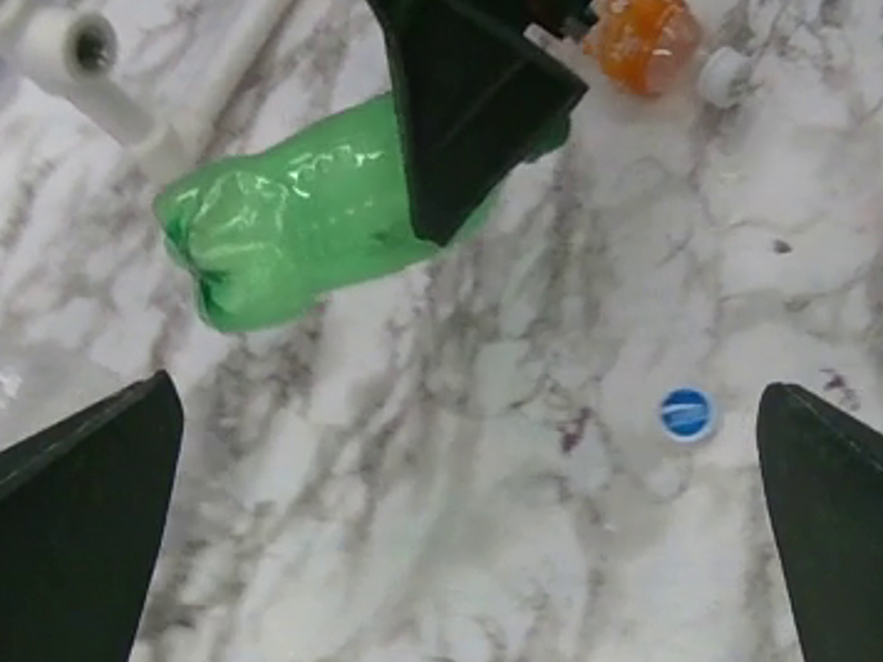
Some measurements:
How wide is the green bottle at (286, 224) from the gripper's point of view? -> 55 millimeters
